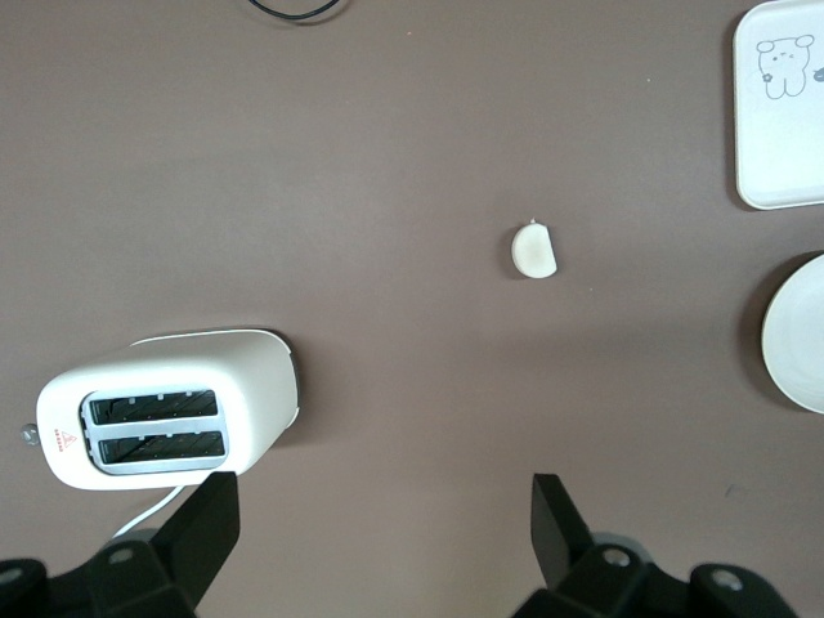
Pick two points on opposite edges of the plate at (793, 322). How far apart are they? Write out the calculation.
True size ≈ 15.2 cm
Opposite edges: (793, 274), (793, 399)
Apparent size = 399 − 274 = 125 px
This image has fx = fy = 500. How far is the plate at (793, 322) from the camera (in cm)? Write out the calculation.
Distance from the camera = focal length × true size ÷ apparent size = 500 × 15.2 ÷ 125 = 60.8 cm
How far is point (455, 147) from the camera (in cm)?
59.2
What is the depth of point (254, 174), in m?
0.609
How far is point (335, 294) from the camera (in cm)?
62.5
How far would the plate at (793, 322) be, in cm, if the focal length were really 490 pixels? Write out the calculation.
Distance from the camera = focal length × true size ÷ apparent size = 490 × 15.2 ÷ 125 = 59.6 cm
